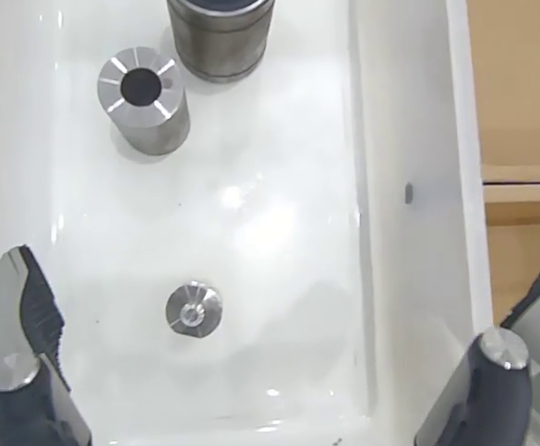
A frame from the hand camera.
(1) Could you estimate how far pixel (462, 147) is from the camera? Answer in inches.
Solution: 6.3 in
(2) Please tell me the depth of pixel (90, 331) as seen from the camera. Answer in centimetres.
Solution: 23.4 cm
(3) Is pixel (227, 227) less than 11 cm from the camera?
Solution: no
